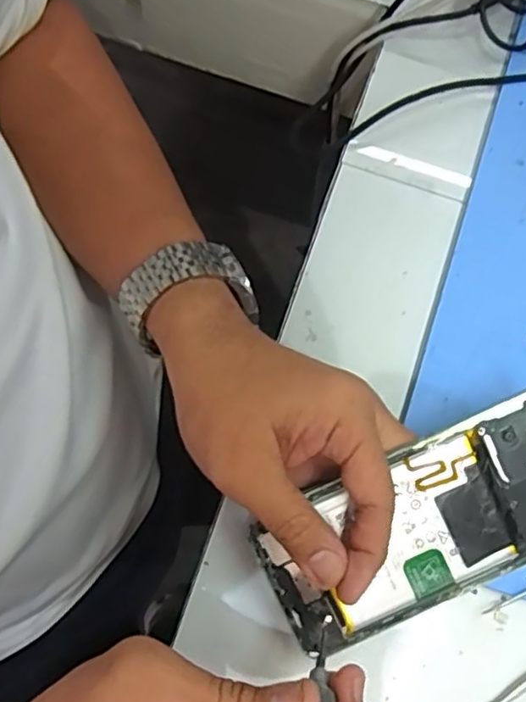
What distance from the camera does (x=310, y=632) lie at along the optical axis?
0.288 m

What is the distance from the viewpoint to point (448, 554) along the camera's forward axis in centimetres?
28.3

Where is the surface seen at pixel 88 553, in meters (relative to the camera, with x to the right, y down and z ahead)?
(-0.106, 0.129, 0.409)

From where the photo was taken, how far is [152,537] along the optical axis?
58.0cm

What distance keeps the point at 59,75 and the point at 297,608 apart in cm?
29.4

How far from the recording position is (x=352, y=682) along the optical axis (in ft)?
0.755

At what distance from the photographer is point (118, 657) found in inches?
8.70

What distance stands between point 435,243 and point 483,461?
134mm

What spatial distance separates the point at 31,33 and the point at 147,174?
0.095 meters

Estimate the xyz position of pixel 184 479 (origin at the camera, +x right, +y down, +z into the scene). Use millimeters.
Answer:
(-68, 120, 587)

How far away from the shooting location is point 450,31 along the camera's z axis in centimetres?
39.2

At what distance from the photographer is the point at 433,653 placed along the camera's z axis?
0.988 ft

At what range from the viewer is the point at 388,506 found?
0.265 m

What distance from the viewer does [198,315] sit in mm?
299

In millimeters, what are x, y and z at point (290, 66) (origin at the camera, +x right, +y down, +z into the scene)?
(24, -203, 473)

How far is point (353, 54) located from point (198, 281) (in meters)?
0.201

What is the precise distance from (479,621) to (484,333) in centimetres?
15.0

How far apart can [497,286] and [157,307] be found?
0.185 metres
